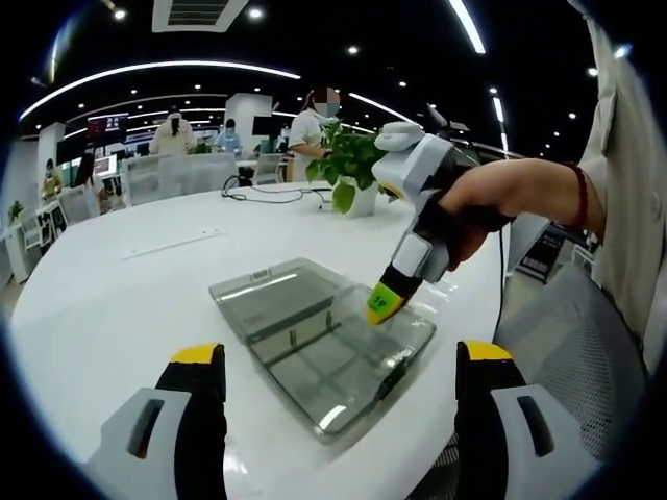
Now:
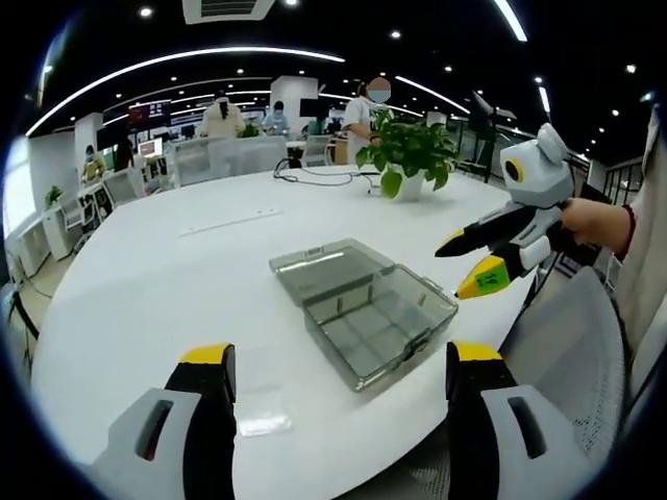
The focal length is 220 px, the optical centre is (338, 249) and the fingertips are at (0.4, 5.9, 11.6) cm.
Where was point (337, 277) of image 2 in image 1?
[289, 304]
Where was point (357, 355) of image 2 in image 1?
[318, 399]
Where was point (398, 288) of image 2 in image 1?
[361, 311]
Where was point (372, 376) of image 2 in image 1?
[342, 422]
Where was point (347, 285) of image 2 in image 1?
[302, 313]
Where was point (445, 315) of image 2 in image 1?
[422, 339]
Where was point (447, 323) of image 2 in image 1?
[424, 349]
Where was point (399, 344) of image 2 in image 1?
[371, 378]
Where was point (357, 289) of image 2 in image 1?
[314, 316]
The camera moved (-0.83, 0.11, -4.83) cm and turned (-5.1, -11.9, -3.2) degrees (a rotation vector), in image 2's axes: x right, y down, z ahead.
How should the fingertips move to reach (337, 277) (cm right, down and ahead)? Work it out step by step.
Same point in image 1: (289, 304)
Lens distortion: small
Without the rotation = (289, 304) rotated by (5.1, 11.9, 3.2) degrees = (334, 281)
Shift in y = 281 - 277 = 4 px, too small to triangulate
Depth ≈ 31.4 cm
Right of the camera = (x - centre x) × depth / focal length = (337 - 338) × 31.4 / 220 = -0.1 cm
Down from the camera = (y - centre y) × depth / focal length = (277 - 249) × 31.4 / 220 = 4.0 cm
From the fingertips = (right, down, depth) - fingertips = (-0.1, 4.0, 31.4) - (0.4, 5.9, 11.6) = (-0.5, -1.9, 19.8) cm
Would closing now pinch that exact spot? no
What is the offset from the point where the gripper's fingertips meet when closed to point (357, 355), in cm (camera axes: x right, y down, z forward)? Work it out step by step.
Same point in image 1: (318, 399)
Lens distortion: too large to triangulate
Depth ≈ 23.1 cm
Right of the camera ≈ 2.2 cm
Down from the camera ≈ 12.3 cm
From the fingertips = (right, down, depth) - fingertips = (2.2, 12.3, 23.1) - (0.4, 5.9, 11.6) = (1.8, 6.4, 11.5) cm
Would closing now pinch that exact spot? no
